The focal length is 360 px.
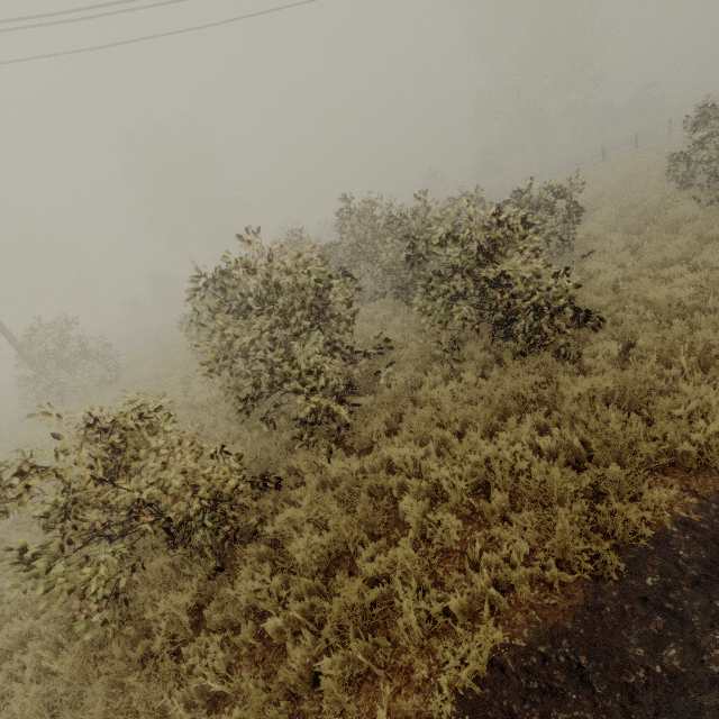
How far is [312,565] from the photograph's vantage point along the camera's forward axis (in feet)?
13.8

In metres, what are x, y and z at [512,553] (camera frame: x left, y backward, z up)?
(-1.61, -3.79, -2.04)

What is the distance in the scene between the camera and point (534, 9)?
34.1 metres

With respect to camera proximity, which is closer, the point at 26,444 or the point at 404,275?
the point at 404,275

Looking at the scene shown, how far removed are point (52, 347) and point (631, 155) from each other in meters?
31.3

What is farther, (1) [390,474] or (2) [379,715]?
(1) [390,474]

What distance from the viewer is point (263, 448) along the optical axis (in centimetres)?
673

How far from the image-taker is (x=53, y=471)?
144 inches

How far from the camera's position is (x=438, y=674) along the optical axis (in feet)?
9.80

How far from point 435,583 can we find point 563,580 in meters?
1.28

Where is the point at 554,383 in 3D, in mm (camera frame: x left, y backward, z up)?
(-3164, -5836, -392)

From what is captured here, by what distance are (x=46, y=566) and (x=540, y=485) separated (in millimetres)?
5373

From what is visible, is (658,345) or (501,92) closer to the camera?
(658,345)

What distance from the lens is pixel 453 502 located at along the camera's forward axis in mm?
4586

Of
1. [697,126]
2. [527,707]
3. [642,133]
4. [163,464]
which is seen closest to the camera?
[527,707]

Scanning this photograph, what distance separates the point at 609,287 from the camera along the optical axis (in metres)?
7.29

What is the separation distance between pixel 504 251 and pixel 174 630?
7157mm

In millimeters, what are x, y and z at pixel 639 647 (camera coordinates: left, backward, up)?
(-2327, -2984, -2392)

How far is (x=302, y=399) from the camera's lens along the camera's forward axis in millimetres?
5480

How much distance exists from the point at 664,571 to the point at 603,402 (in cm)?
227

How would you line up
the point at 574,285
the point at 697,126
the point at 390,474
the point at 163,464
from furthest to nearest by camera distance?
the point at 697,126 > the point at 574,285 > the point at 390,474 > the point at 163,464
